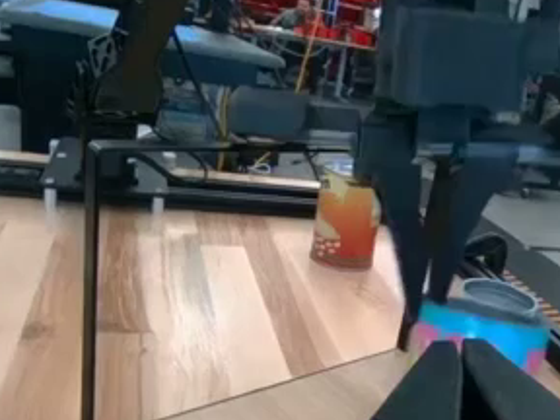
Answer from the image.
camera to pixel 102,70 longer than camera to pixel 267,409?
yep
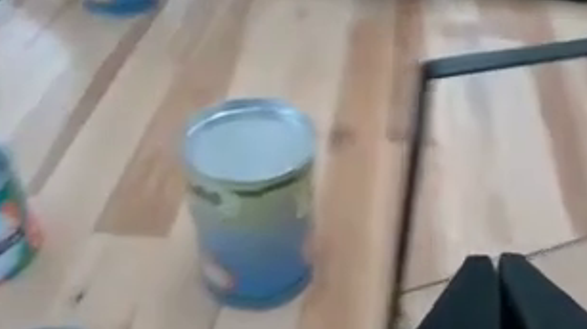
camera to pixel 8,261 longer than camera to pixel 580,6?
nope
